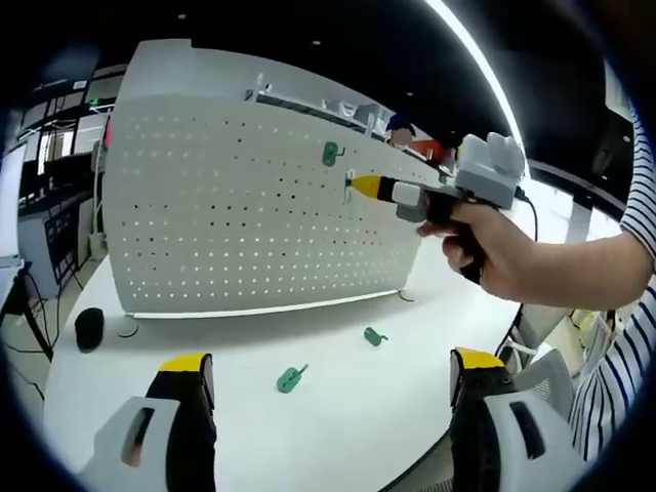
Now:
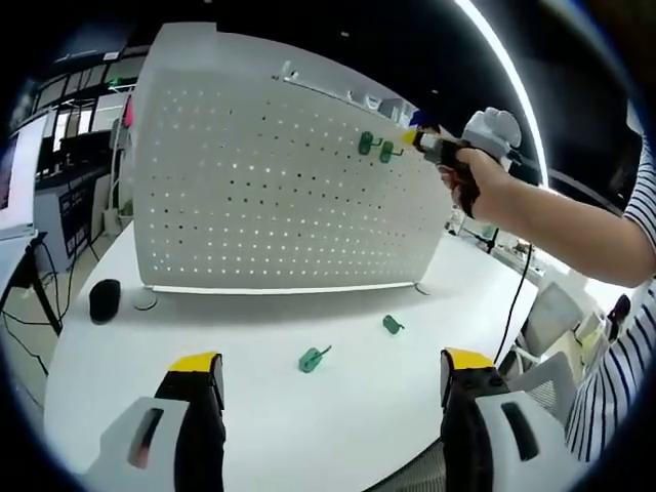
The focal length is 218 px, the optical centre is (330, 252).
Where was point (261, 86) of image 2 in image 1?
[220, 105]
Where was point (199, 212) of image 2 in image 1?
[170, 238]
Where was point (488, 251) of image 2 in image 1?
hidden
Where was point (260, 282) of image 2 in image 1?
[235, 303]
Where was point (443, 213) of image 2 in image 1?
hidden
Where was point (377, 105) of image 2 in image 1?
[353, 112]
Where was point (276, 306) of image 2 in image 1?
[254, 327]
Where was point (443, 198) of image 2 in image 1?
hidden
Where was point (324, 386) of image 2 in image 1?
[305, 406]
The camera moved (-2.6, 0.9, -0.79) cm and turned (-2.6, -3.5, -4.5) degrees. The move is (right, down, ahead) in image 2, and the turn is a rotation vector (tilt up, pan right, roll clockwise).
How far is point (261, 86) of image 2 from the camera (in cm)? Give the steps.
Match in image 1: (220, 105)
Lens distortion: too large to triangulate
Estimated depth ≈ 23.5 cm
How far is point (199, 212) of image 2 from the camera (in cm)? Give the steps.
Match in image 1: (170, 238)
Lens distortion: too large to triangulate
Estimated depth ≈ 28.7 cm
